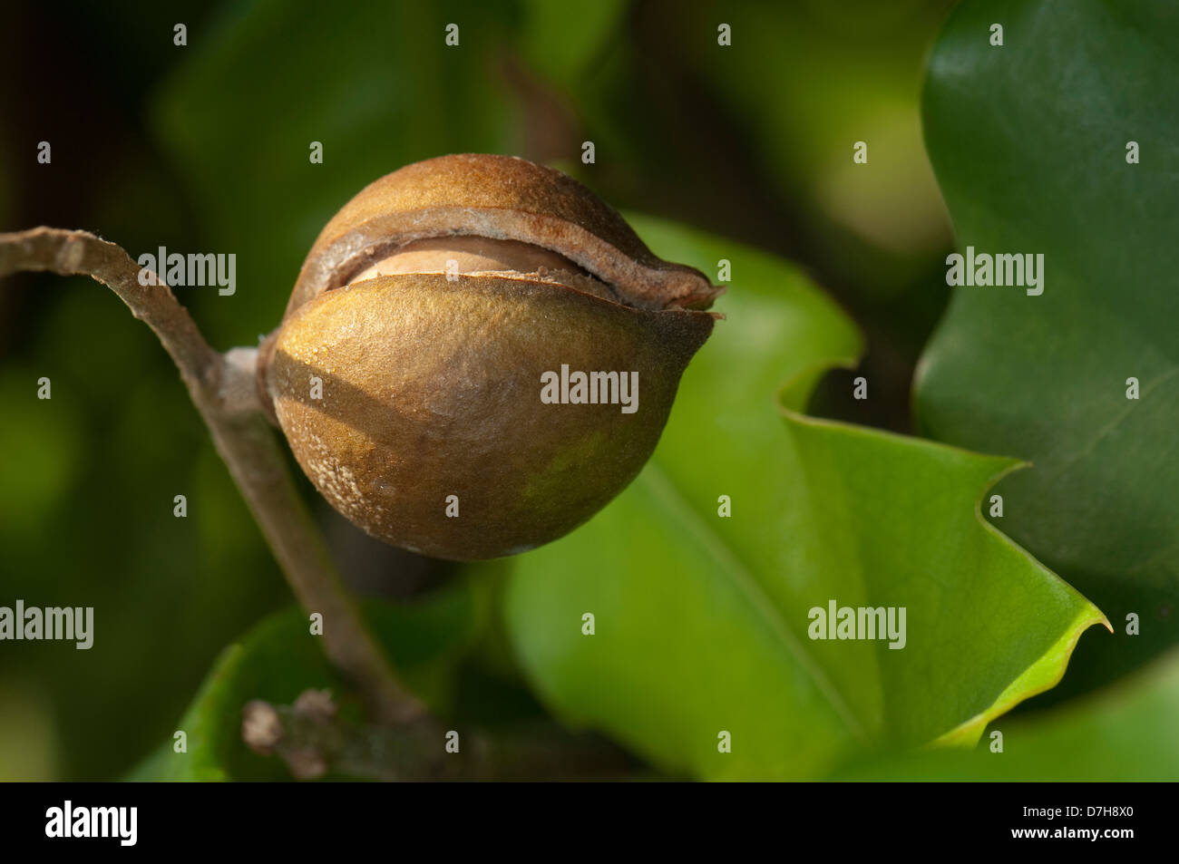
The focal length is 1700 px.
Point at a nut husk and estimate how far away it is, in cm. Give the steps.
Location: (475, 356)
Endpoints: (291, 448), (698, 271)
Span in pixels = √((698 - 291)² + (448 - 271)²) = 444 px
True span ≈ 3.5 cm
Depth = focal length × true span / span in pixels = 1700 × 3.5 / 444 = 13.4 cm
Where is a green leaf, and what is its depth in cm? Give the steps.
Location: (784, 564)
Endpoints: (515, 558), (1072, 644)
Span in pixels = √((1072 - 515)² + (644 - 558)²) = 564 px
True span ≈ 5.7 cm
Depth = focal length × true span / span in pixels = 1700 × 5.7 / 564 = 17.2 cm
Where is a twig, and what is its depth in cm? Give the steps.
Location: (423, 746)
Endpoints: (242, 732), (631, 764)
Span in pixels = √((631 - 242)² + (764 - 732)²) = 390 px
True span ≈ 3.9 cm
Depth = focal length × true span / span in pixels = 1700 × 3.9 / 390 = 17.0 cm
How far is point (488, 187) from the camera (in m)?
0.137
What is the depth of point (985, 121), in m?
0.157
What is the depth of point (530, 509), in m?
0.134
